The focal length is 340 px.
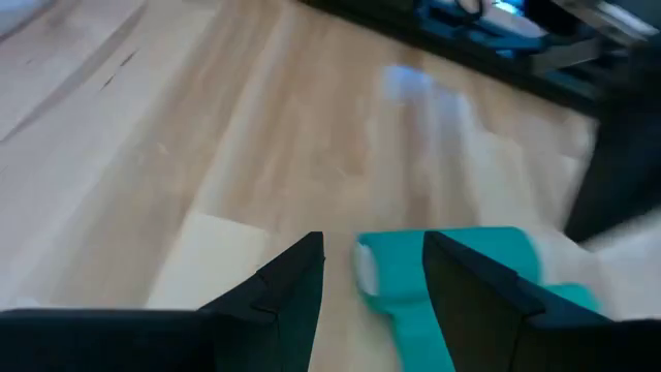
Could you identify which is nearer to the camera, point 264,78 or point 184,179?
point 184,179

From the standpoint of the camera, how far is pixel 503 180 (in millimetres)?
243

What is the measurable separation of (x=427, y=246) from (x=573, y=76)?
0.349 m

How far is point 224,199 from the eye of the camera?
166 mm

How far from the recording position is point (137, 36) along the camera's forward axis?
0.209 m

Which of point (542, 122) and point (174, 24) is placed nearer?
point (174, 24)

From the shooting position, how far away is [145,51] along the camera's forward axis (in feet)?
0.669

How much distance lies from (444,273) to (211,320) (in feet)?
0.208

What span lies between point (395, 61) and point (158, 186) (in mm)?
217

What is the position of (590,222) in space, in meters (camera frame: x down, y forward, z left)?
(0.015, 0.152, -0.118)

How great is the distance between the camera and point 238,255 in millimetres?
152

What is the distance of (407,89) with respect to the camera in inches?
10.59

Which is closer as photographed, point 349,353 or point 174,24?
point 349,353

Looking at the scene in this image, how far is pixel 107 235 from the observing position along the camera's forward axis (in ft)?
0.459

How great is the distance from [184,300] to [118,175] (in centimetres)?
6.9

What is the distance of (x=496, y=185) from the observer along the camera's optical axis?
0.237 meters

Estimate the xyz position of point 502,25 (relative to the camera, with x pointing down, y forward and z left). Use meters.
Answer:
(-0.168, 0.338, -0.173)

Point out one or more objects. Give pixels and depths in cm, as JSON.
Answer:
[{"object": "roll", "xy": [401, 265], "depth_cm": 16.7}]
